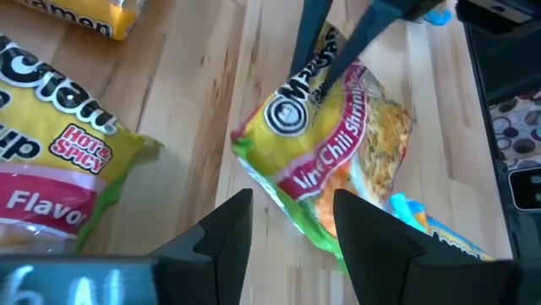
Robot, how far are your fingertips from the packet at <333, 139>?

about 58 mm

